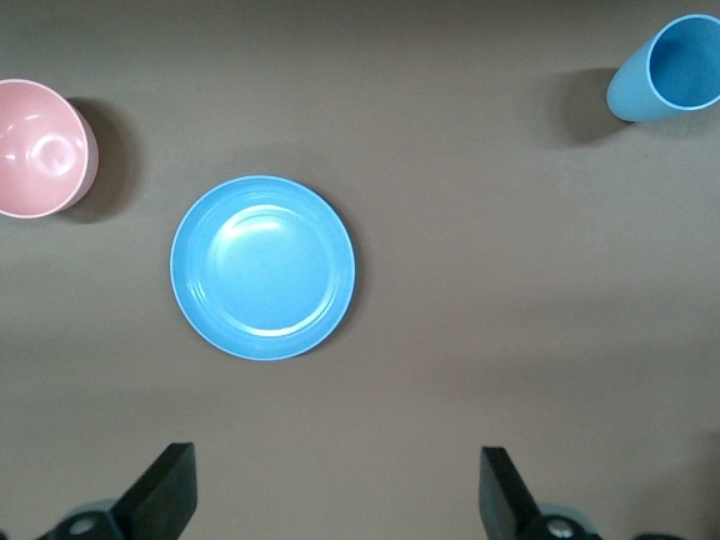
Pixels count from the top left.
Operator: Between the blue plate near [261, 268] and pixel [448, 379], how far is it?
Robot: About 9.7 inches.
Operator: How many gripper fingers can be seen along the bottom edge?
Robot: Two gripper fingers can be seen.
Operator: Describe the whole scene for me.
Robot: A few pieces of plain, shiny tableware sit spread out on a grey-beige surface, seen from above. They include a round plate, a pink bowl-like piece cut off at the left edge and a cup at the upper right. Dark gripper fingers show at the bottom.
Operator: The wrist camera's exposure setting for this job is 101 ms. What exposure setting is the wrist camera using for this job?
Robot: The exposure setting is 101 ms.
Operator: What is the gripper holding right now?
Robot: Nothing, it's empty.
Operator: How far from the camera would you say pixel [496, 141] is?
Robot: About 20.5 inches.
